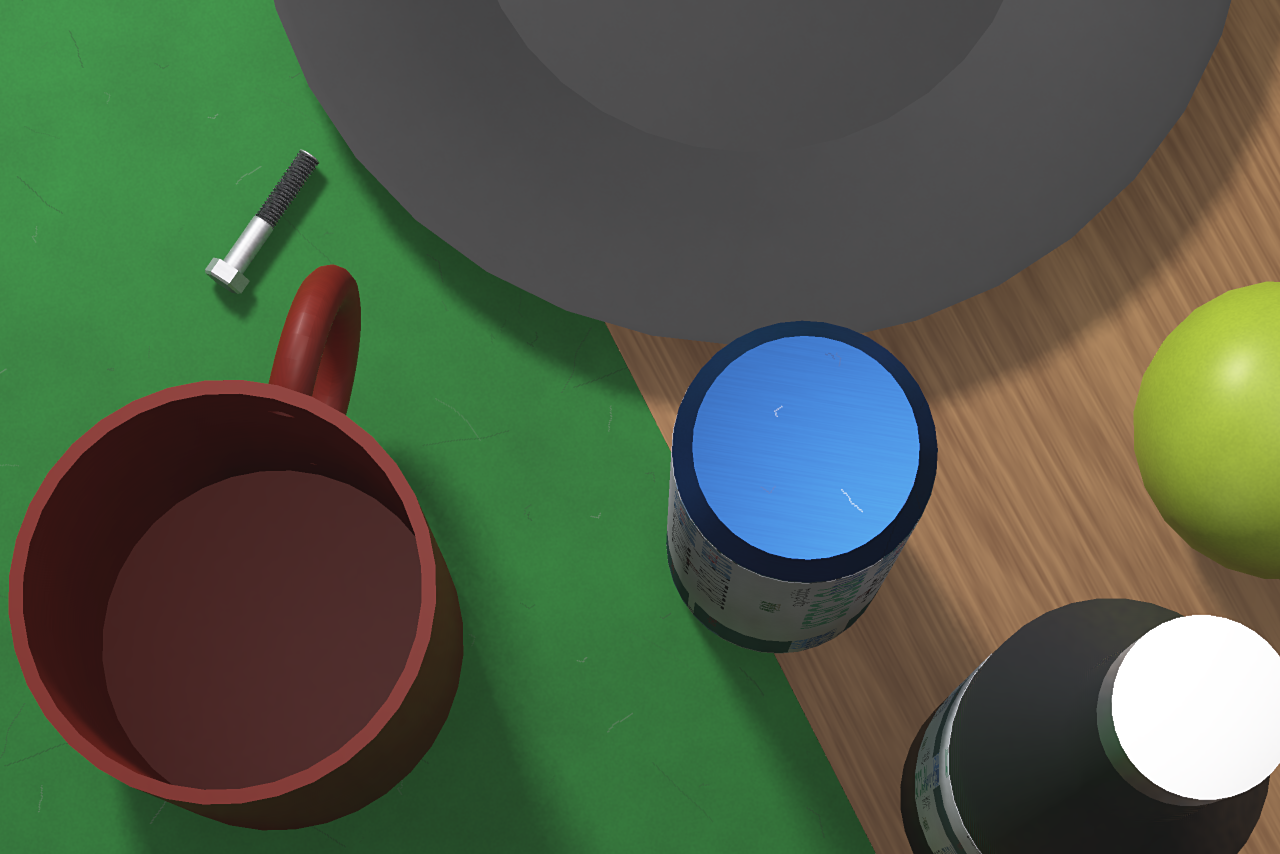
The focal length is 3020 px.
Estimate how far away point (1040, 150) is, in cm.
73.3
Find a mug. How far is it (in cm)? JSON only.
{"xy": [241, 591], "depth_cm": 72.4}
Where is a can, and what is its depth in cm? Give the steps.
Location: (795, 483)
Opposite edges: (670, 479), (930, 495)
Span in pixels = √((930 − 670)² + (495 − 479)²) = 260 px
Real span ≈ 5.2 cm
Depth = focal length × real span / span in pixels = 3020 × 5.2 / 260 = 60.4 cm
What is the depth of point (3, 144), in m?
0.75
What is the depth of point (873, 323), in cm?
72.0
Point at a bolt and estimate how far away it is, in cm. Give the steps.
Location: (261, 226)
Opposite edges: (221, 284), (311, 155)
Span in pixels = √((311 − 221)² + (284 − 155)²) = 157 px
Real span ≈ 3.9 cm
Depth = focal length × real span / span in pixels = 3020 × 3.9 / 157 = 75.0 cm
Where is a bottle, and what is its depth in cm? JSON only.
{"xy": [1101, 739], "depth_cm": 50.5}
